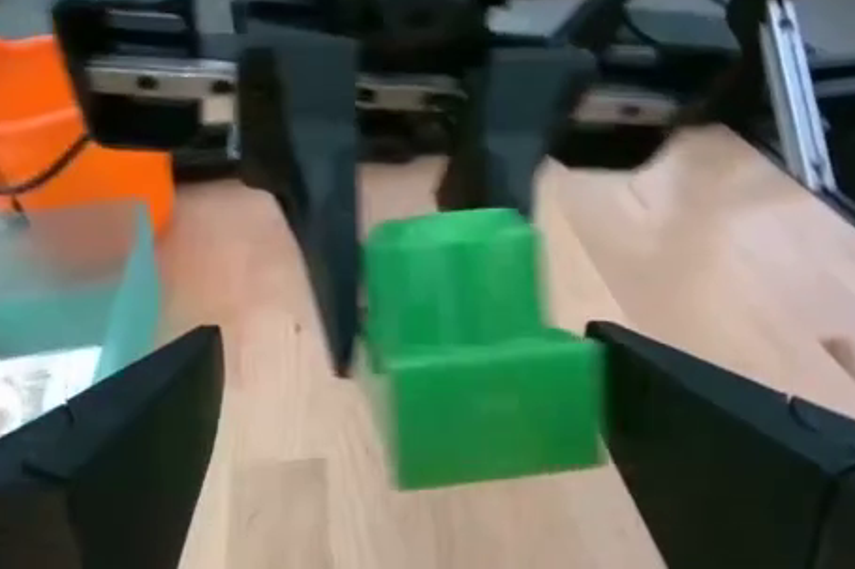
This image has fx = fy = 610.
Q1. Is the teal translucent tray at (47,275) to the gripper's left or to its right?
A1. Left.

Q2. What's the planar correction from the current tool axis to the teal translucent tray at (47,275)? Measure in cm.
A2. Left 21.5 centimetres, down 11.2 centimetres.

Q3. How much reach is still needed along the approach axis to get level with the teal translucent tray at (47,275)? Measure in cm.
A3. Around 28.7 centimetres.

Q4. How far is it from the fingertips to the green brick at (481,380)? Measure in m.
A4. Around 0.025 metres.

